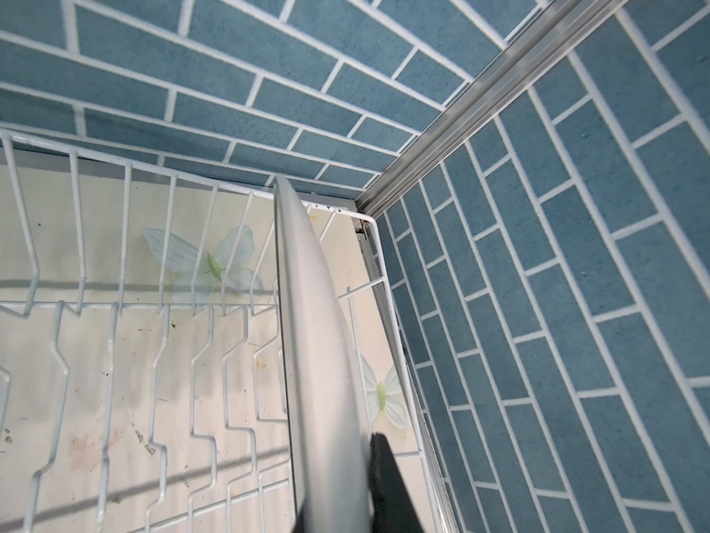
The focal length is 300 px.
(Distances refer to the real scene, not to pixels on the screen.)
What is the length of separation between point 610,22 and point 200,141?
41.3 centimetres

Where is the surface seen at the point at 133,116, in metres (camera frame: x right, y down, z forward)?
(-0.199, -0.126, 0.273)

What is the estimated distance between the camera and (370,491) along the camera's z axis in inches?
2.59

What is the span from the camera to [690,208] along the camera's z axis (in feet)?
0.831

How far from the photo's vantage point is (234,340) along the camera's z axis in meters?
0.292

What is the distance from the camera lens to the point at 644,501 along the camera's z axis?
26.5 cm

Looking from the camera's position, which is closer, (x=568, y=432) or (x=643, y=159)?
(x=643, y=159)

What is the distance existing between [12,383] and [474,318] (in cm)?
43.6

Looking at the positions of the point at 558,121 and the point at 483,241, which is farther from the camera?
the point at 483,241

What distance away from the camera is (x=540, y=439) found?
1.089ft

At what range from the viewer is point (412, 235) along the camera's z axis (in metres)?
0.473

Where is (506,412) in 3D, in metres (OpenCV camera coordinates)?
(0.184, 0.167, 0.360)

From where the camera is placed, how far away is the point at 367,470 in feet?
0.219

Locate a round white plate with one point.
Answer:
[315,323]

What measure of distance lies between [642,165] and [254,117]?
14.47 inches

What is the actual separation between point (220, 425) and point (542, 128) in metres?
0.428

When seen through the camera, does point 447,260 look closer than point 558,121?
No

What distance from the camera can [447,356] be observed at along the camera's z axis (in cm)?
42.6
